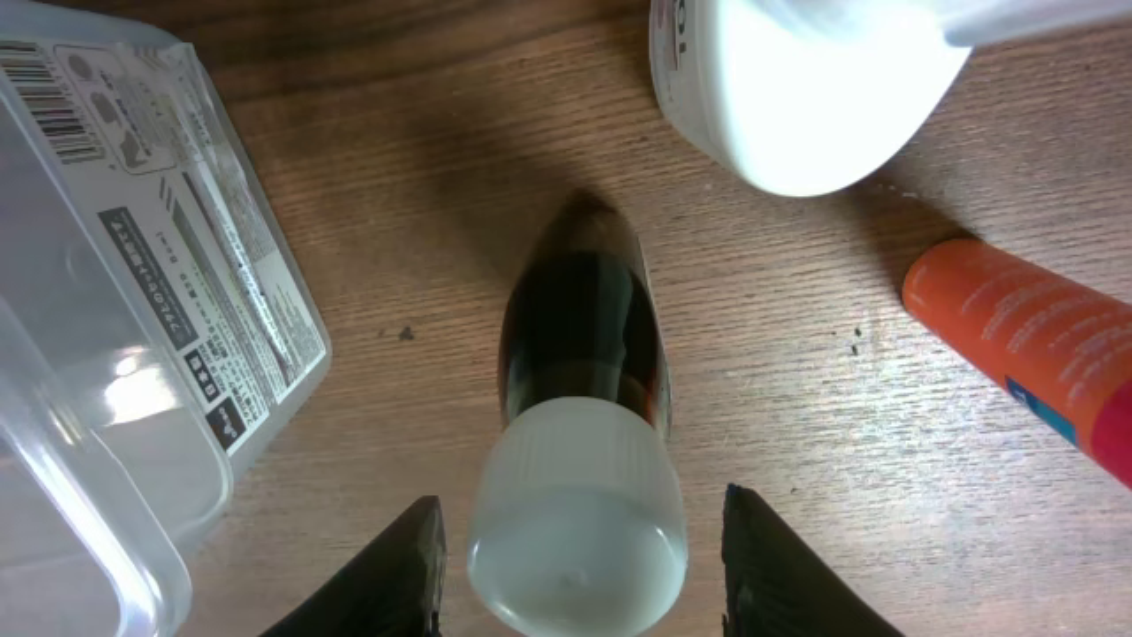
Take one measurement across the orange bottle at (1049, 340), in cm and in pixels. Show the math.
Actual span ≈ 2.7 cm
Endpoints: (1010, 391), (1090, 290)
Apparent span = sqrt((1090 - 1010)^2 + (391 - 290)^2) = 129 px
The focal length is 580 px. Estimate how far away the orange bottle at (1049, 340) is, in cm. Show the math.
Distance from the camera = focal length * actual span / apparent span = 580 * 2.7 / 129 = 12.1 cm
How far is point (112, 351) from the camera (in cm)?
10.4
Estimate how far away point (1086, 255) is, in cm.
16.1
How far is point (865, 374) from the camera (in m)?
0.181
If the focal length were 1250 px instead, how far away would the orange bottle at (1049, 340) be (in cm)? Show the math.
Distance from the camera = focal length * actual span / apparent span = 1250 * 2.7 / 129 = 26.2 cm
